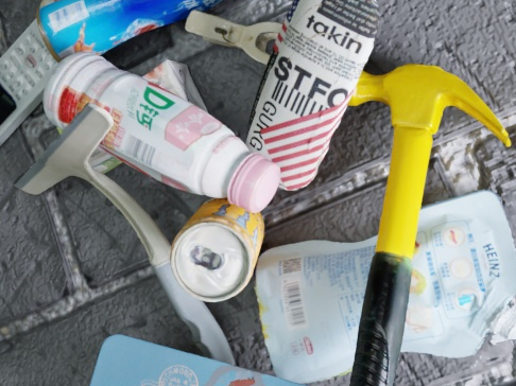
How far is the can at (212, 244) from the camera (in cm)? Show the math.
Endpoints: (217, 199), (217, 302)
True size ≈ 7.6 cm
Apparent size = 302 − 199 = 103 px
Focal length ≈ 970 px
Distance = focal length × true size / apparent size = 970 × 7.6 / 103 = 71.6 cm
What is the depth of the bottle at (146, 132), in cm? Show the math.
Endpoints: (51, 74), (273, 195)
True size ≈ 19.4 cm
Apparent size = √((273 − 51)² + (195 − 74)²) = 253 px
Distance = focal length × true size / apparent size = 970 × 19.4 / 253 = 74.4 cm
